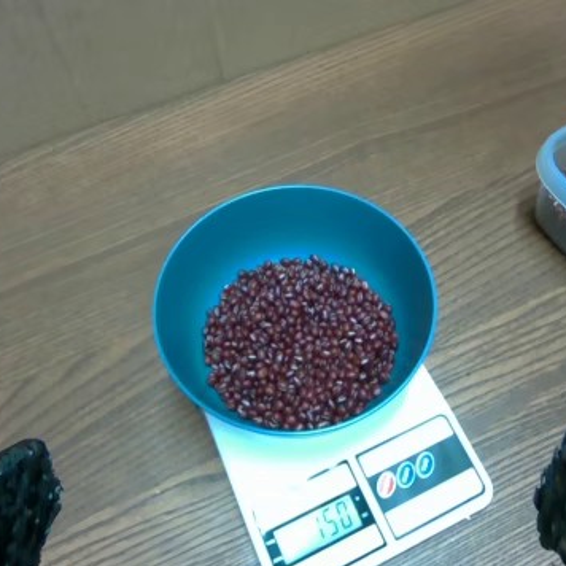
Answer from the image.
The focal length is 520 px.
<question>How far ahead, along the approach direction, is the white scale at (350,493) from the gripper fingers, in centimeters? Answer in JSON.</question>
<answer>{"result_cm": 16.6}</answer>
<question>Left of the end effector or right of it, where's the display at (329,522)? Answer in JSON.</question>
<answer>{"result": "right"}</answer>
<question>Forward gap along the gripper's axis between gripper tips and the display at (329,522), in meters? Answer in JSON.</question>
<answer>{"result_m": 0.153}</answer>
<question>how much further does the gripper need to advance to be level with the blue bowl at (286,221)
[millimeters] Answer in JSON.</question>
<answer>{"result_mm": 280}</answer>
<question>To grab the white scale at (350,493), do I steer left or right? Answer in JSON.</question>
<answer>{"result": "right"}</answer>
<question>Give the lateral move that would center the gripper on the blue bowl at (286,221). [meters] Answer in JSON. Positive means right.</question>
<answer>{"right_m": -0.015}</answer>
